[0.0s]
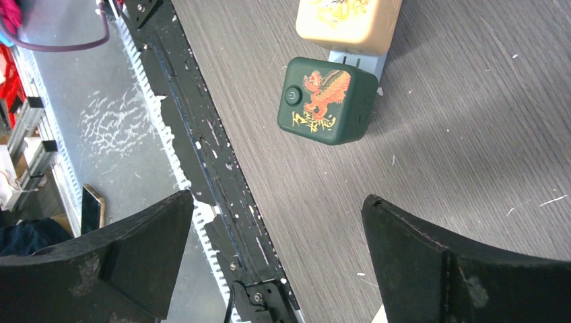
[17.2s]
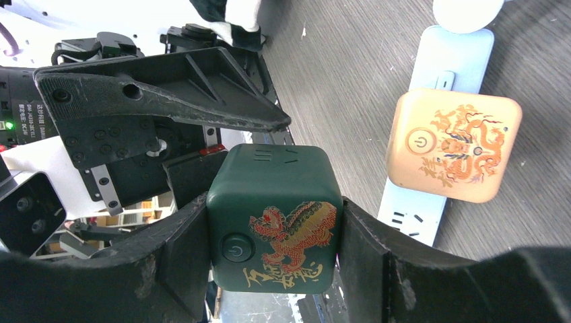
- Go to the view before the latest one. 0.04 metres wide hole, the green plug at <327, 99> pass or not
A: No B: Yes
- A
